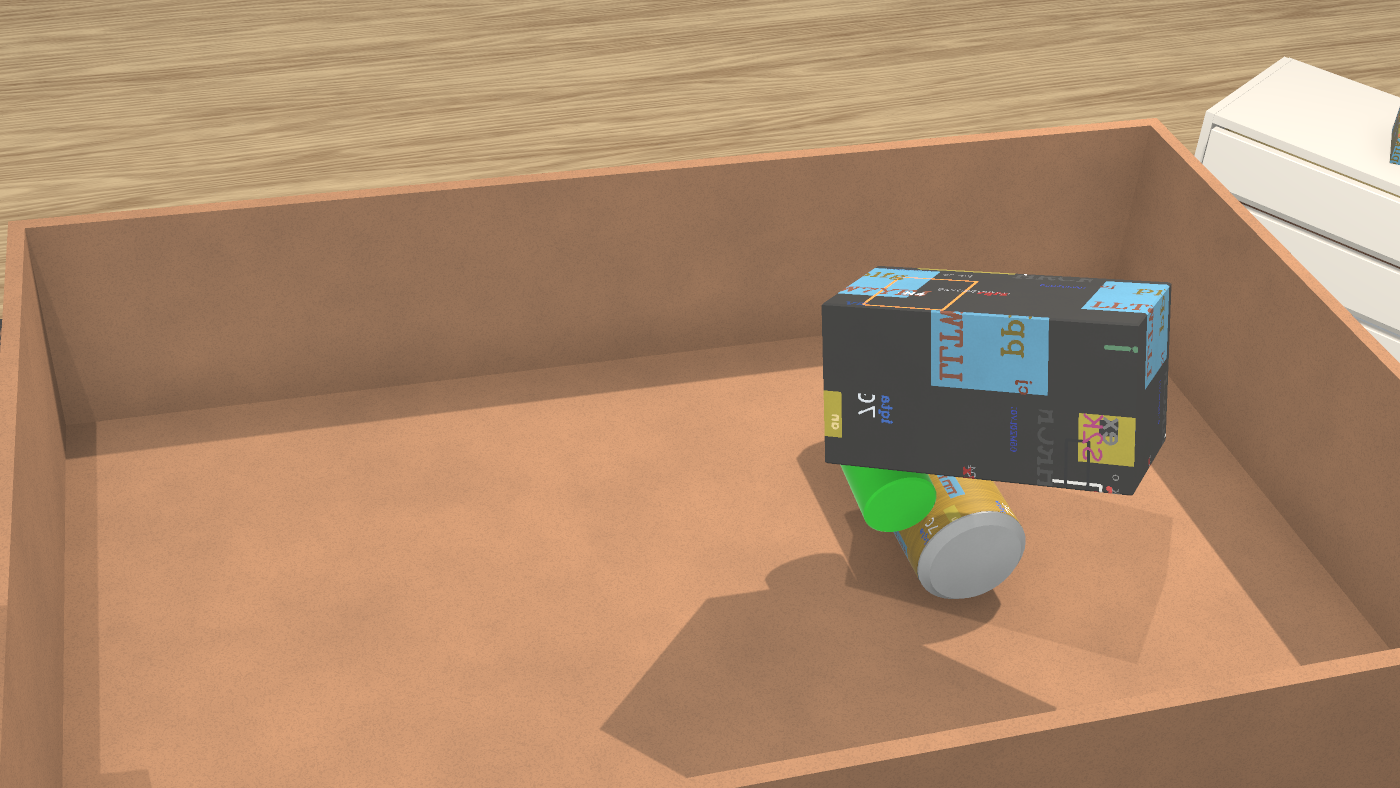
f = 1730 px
Q: What's the z-distance of the box at 998,376 from the camera? Use centimetres. Just the number.
A: 69.6
Q: Need depth of point 1321,348 from the camera. Use centimetres. Just the number.
A: 82.6
Q: Point 1021,135 is how far from the camera? Use centimetres. Just the number.
A: 93.5
Q: Tell me the distance from the viewpoint to point 962,149. Use centimetres. Just the number.
A: 92.7
Q: Say the depth of point 1126,715. Use centimetres. Just the number.
A: 60.2
Q: Check: point 1355,309 nearer than 300 cm to camera? Yes or no?
A: yes
Q: What distance separates point 1228,427 from the camera? Use centimetres. Just the number.
A: 91.3
Q: Give me the depth of point 1272,209. Use centimetres. Just the number.
A: 214.9
